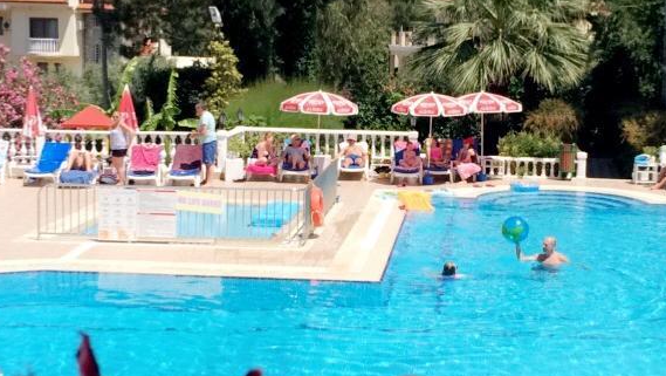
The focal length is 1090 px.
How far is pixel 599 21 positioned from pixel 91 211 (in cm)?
1903

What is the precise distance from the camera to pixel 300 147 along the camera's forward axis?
982 inches

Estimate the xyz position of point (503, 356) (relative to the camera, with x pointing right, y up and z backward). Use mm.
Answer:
(1951, -1920, -12362)

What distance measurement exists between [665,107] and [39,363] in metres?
22.5

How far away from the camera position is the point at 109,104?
147ft

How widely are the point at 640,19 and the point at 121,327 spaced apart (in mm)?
23432

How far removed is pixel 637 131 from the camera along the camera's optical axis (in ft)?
91.8

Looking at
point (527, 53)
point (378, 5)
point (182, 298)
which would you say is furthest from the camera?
point (378, 5)

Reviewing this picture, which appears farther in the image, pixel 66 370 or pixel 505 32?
pixel 505 32

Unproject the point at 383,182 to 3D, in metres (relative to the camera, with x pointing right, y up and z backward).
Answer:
(1.18, 0.14, -25.30)

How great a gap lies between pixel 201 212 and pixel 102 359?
18.0ft

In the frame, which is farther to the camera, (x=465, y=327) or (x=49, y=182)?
(x=49, y=182)

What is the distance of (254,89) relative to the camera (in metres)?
33.2

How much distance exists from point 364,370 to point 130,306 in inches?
149

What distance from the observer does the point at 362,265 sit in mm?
15792

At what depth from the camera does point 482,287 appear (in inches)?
620

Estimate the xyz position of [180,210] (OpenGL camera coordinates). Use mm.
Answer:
(-2420, -353, -17488)

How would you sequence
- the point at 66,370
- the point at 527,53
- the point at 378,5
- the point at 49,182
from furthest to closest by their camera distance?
the point at 378,5 → the point at 527,53 → the point at 49,182 → the point at 66,370

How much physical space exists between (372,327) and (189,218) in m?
5.17

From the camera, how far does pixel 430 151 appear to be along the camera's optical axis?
83.5 feet

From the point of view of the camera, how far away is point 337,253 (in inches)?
650

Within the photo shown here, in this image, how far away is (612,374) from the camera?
11.8m
